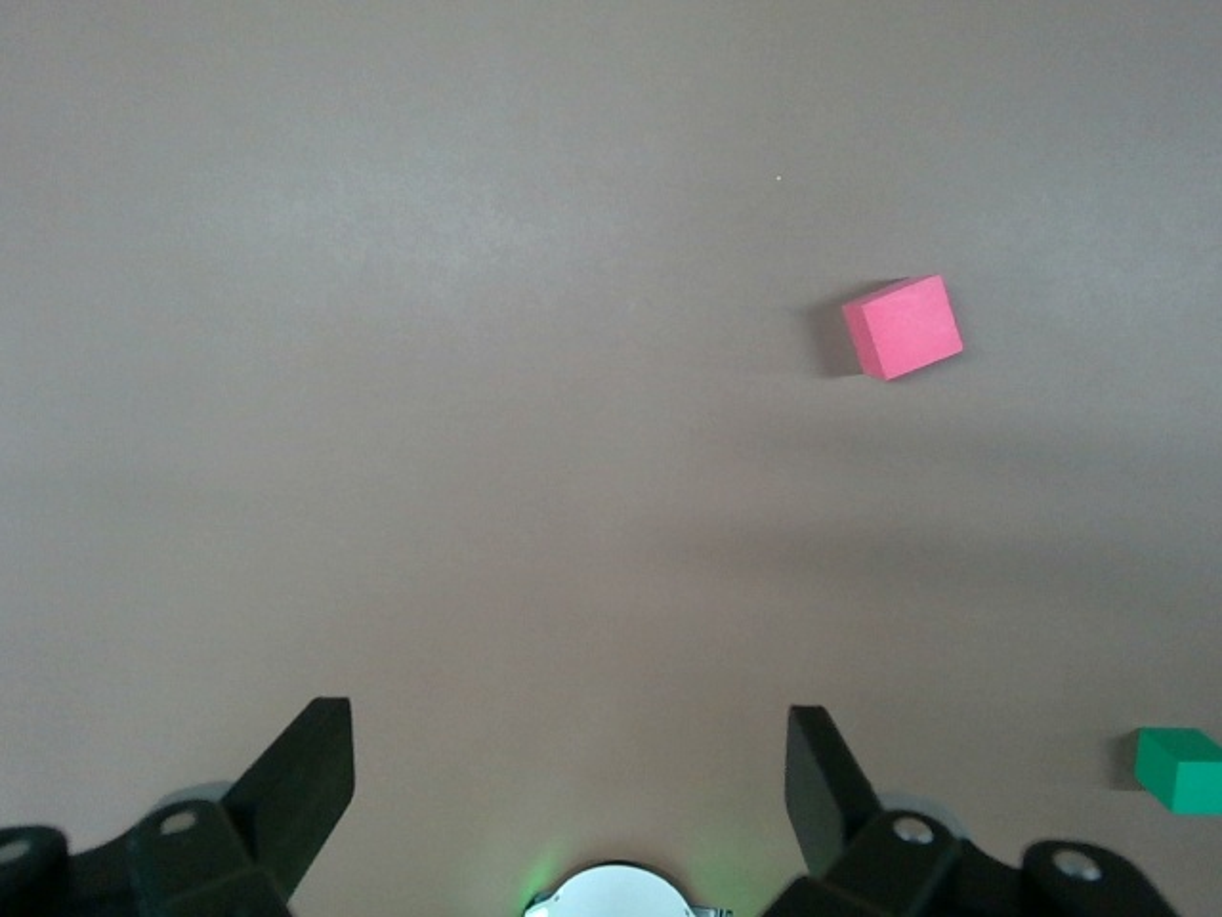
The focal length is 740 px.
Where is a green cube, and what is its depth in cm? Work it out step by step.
Location: (1180, 768)
Edges: (1177, 728), (1177, 814)
Apparent size = 814 - 728 = 86 px
True size ~ 7.1 cm
Depth = focal length * true size / apparent size = 740 * 7.1 / 86 = 61.1 cm
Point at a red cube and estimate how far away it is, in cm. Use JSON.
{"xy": [904, 329], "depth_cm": 53.8}
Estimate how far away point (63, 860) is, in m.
0.100
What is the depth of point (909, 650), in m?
0.651
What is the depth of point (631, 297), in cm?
60.4
